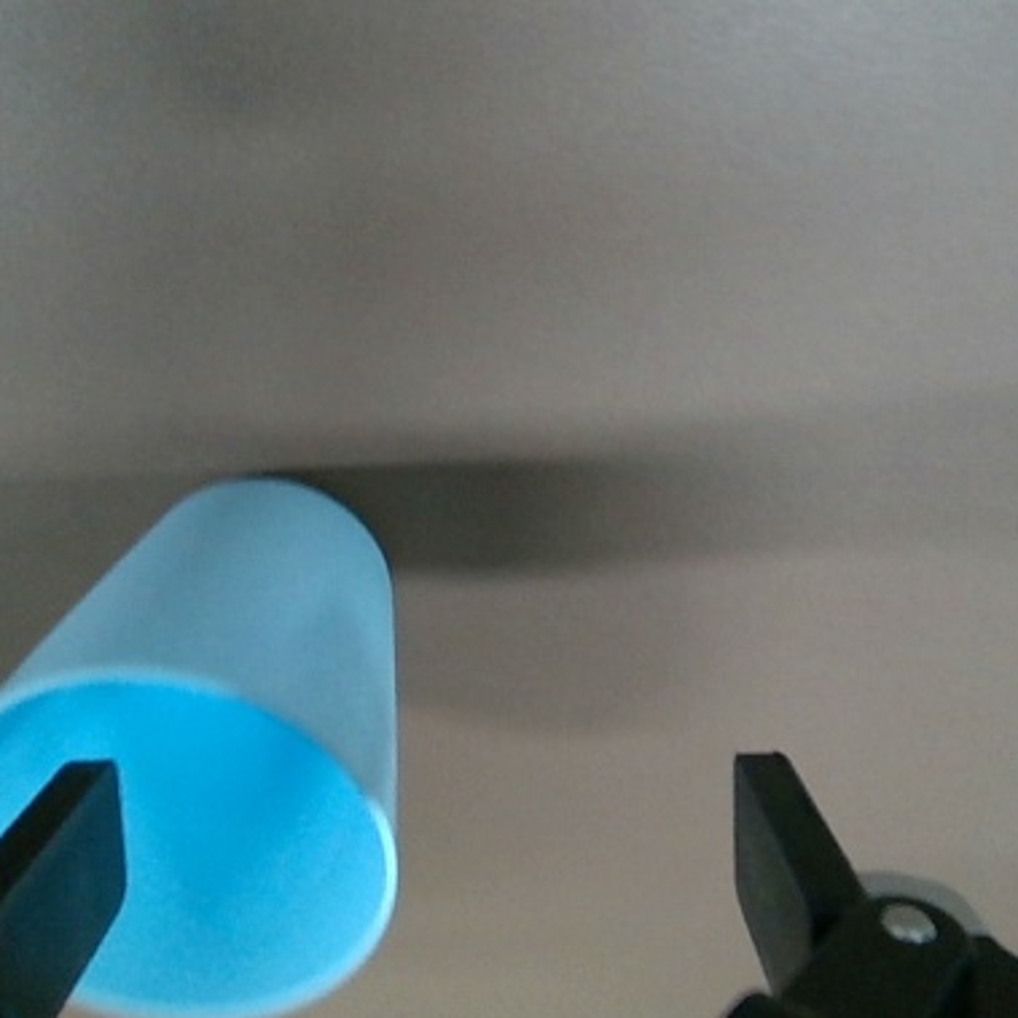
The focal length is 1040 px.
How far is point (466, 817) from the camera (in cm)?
26.7
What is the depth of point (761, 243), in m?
0.205
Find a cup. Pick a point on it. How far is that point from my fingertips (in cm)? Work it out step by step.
Where the fingertips would meet: at (432, 769), depth ≈ 16.4 cm
Cup: at (221, 667), depth ≈ 16.0 cm
Ahead = object depth - fingertip depth = 16.0 - 16.4 = -0.4 cm
Right of the fingertips ≈ -3.2 cm
Down from the fingertips ≈ -1.7 cm
Straight-line distance = √(ahead² + right² + down²) = √((-0.4)² + (-3.2)² + (-1.7)²) = 3.6 cm
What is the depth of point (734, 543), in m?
0.233
